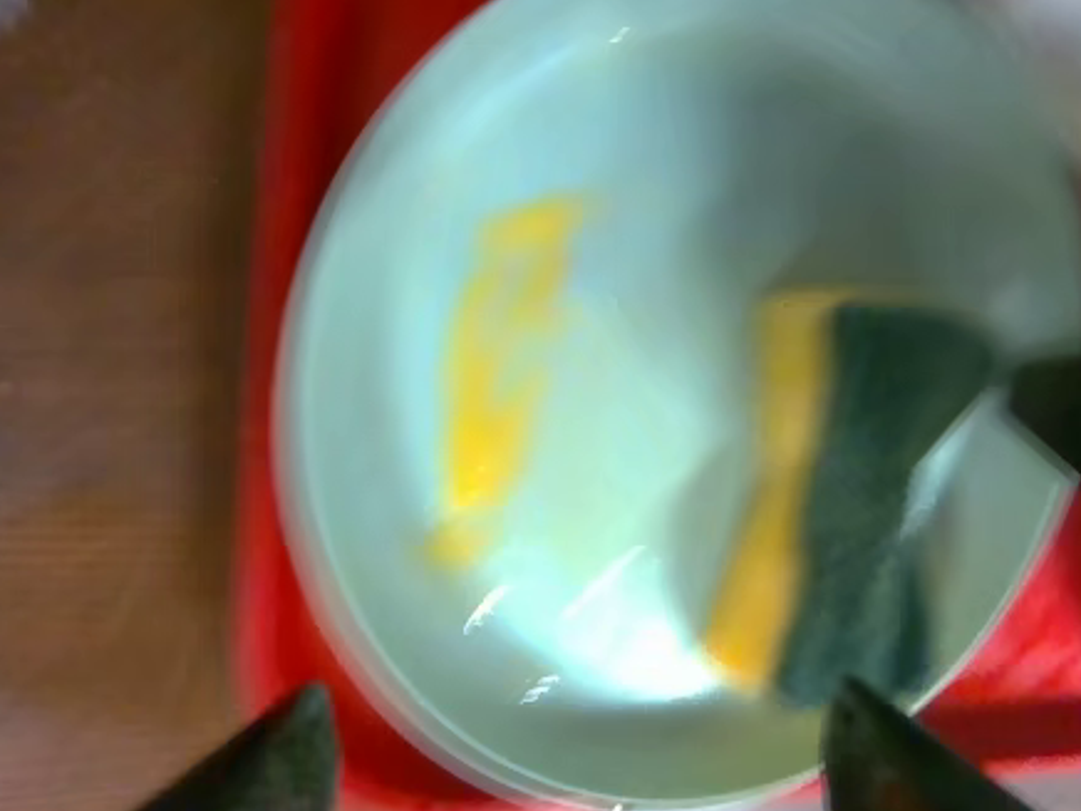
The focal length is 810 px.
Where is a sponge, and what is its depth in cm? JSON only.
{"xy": [876, 370], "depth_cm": 16.6}
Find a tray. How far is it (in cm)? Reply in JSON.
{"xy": [1047, 705], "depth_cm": 24.9}
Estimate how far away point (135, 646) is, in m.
0.161
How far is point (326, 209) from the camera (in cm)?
14.8
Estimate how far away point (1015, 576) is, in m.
0.211
